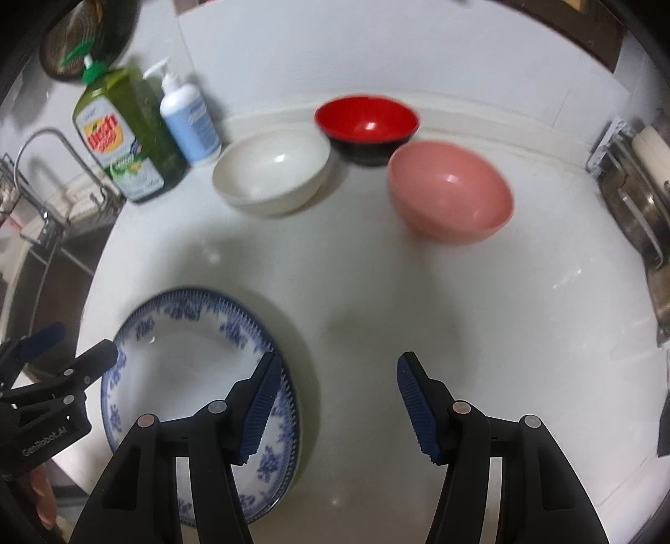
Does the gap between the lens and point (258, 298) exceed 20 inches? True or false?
False.

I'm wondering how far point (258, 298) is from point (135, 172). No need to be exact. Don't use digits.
Eleven inches.

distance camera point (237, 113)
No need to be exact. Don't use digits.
Twelve inches.

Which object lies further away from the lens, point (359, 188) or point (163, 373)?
Point (359, 188).

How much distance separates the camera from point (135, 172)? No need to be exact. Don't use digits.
Ten inches.

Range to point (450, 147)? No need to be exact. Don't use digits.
Nine inches.

